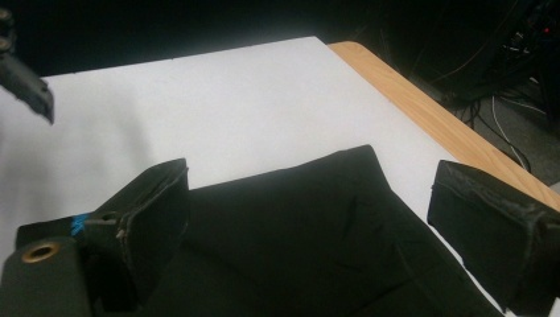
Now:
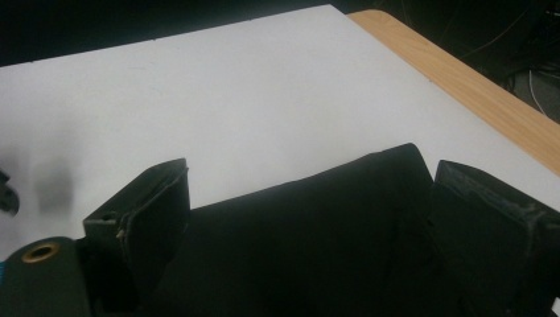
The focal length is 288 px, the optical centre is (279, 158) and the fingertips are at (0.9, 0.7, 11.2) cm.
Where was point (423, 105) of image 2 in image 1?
[381, 118]
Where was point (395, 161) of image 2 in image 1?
[357, 158]
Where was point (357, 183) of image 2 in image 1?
[328, 171]
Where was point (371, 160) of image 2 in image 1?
[339, 156]
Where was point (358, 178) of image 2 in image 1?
[329, 168]
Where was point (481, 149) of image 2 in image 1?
[421, 152]
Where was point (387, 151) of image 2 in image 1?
[351, 149]
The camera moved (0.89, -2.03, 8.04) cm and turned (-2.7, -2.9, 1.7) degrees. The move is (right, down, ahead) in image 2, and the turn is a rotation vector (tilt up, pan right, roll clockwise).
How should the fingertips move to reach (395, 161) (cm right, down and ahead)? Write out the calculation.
In image 1: (357, 158)
Lens distortion: small
With the camera's turn undone = (357, 158) rotated by (2.7, 2.9, -1.7) degrees = (373, 142)
Disparity in x = 373 − 395 = -22 px
Pixels from centre = 373 − 279 = 94 px
Depth = (focal length × move right − pixels from centre × move ahead) ÷ disparity = (288 × 0.89 − 94 × 8.04) ÷ (-22) = (256.32 − 755.76) ÷ (-22) = -499.44 ÷ (-22) = 22.7 cm
Right of the camera = (x − centre x) × depth ÷ focal length = (395 − 279) × 22.7 ÷ 288 = 9.1 cm
Down from the camera = (y − centre y) × depth ÷ focal length = (161 − 158) × 22.7 ÷ 288 = 0.2 cm
From the fingertips = (right, down, depth) − fingertips = (9.1, 0.2, 22.7) − (0.9, 0.7, 11.2) = (8.2, -0.5, 11.5) cm
Between the fingers? no
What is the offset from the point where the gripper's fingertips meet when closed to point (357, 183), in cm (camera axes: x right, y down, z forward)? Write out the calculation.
In image 1: (328, 171)
Lens distortion: small
With the camera's turn undone = (328, 171) rotated by (2.7, 2.9, -1.7) degrees = (343, 156)
Disparity in y = 156 − 183 = -27 px
Pixels from centre = 156 − 158 = -2 px
Depth = (focal length × move down − pixels from centre × move ahead) ÷ disparity = (288 × (-2.03) − (-2) × 8.04) ÷ (-27) = (-584.64 − (-16.08)) ÷ (-27) = -568.56 ÷ (-27) = 21.1 cm
Right of the camera = (x − centre x) × depth ÷ focal length = (357 − 279) × 21.1 ÷ 288 = 5.7 cm
Down from the camera = (y − centre y) × depth ÷ focal length = (183 − 158) × 21.1 ÷ 288 = 1.8 cm
From the fingertips = (right, down, depth) − fingertips = (5.7, 1.8, 21.1) − (0.9, 0.7, 11.2) = (4.8, 1.1, 9.9) cm
Between the fingers? no
